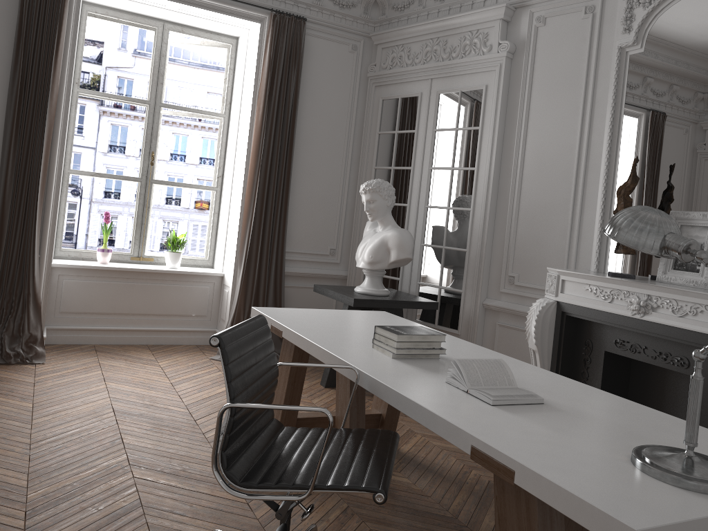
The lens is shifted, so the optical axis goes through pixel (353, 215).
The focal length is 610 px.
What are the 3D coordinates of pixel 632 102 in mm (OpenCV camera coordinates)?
(1828, -742, 4005)

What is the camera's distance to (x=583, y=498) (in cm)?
136

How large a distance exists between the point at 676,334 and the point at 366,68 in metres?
3.87

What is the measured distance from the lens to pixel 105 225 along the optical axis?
5449mm

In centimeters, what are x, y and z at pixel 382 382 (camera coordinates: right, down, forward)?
(10, 59, 218)

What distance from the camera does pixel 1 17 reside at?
4.64m

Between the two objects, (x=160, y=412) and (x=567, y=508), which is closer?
(x=567, y=508)

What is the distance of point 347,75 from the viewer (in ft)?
19.5

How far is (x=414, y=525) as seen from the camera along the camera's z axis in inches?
106

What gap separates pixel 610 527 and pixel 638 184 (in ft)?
9.95

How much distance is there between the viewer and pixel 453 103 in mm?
5181

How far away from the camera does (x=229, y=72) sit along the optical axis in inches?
240

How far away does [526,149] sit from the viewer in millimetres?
4688

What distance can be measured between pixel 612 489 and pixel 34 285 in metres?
4.51

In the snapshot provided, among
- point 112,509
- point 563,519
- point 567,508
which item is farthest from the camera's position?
point 112,509

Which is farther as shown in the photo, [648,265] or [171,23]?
[171,23]

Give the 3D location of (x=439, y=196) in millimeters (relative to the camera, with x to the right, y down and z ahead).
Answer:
(728, -164, 5213)

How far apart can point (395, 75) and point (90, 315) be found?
348 cm

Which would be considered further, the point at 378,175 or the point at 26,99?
the point at 378,175

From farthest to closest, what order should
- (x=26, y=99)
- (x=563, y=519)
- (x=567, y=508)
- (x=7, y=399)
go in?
(x=26, y=99) > (x=7, y=399) > (x=563, y=519) > (x=567, y=508)

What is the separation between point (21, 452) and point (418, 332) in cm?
206

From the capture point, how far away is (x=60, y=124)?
4.81 metres

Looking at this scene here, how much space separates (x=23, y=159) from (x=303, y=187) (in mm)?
2343
